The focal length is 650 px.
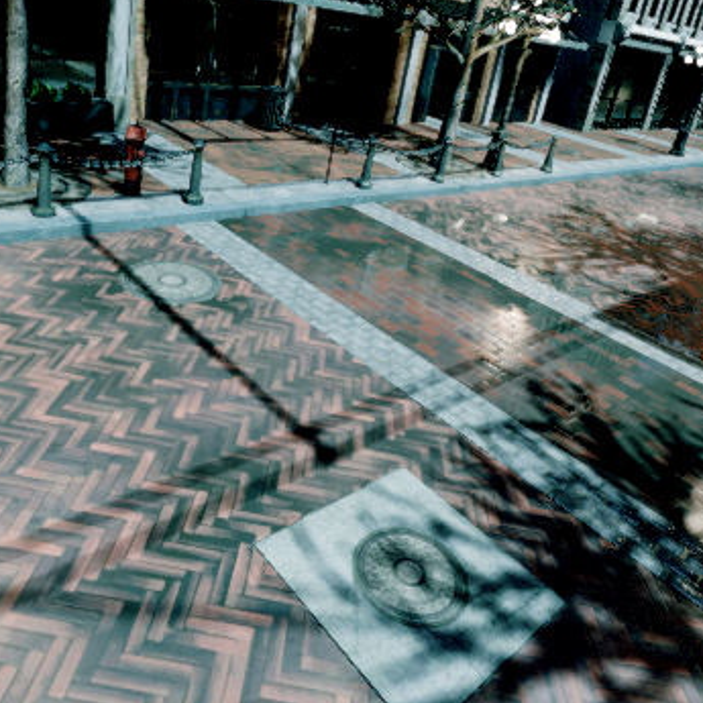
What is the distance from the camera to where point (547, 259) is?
979 cm

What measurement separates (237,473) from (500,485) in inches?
76.1

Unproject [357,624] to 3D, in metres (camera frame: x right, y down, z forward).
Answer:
(0.02, 1.43, 3.87)

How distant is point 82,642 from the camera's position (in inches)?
136

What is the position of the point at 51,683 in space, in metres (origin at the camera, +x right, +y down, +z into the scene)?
(-1.38, 1.48, 3.27)

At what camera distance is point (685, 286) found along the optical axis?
9886 mm

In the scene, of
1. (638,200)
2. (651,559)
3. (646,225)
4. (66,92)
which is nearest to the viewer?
(651,559)

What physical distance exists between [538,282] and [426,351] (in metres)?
3.02

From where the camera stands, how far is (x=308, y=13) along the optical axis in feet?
44.1

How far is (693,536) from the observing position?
199 inches

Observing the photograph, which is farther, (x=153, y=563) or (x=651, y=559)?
(x=651, y=559)

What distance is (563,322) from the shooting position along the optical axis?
7.86m

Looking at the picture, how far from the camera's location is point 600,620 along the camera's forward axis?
4257 millimetres

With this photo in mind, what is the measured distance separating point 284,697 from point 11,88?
723 centimetres

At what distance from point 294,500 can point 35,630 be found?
166 centimetres

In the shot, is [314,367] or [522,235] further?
[522,235]

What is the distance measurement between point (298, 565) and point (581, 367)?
4.07 meters

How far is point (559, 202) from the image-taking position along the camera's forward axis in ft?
42.7

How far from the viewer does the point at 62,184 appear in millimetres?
8353

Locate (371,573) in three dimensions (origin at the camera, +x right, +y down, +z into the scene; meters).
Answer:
(0.11, 1.26, 4.18)

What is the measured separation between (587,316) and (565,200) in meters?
5.98

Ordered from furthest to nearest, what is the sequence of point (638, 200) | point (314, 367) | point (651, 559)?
1. point (638, 200)
2. point (314, 367)
3. point (651, 559)

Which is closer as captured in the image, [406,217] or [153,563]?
[153,563]
